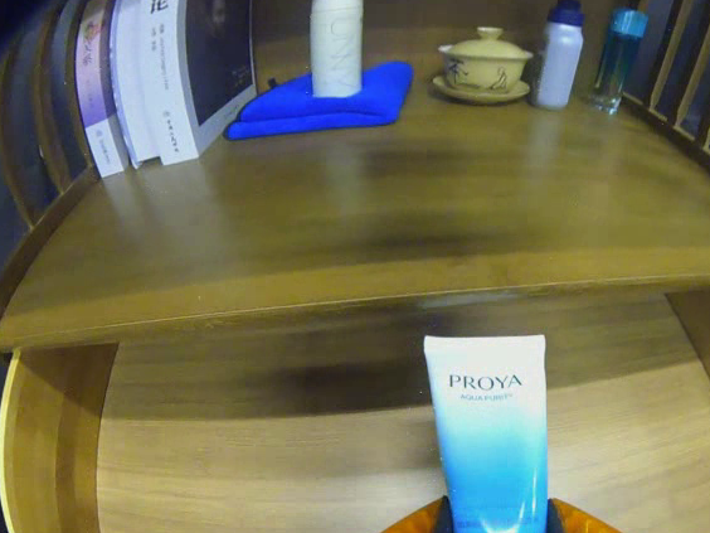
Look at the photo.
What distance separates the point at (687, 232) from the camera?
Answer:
about 0.181 m
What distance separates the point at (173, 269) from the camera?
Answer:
about 0.207 m
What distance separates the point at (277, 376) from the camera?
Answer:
about 0.272 m
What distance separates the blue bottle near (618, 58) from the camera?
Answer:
about 0.291 m
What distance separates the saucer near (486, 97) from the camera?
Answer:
about 0.316 m
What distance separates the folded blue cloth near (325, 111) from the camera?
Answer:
about 0.304 m
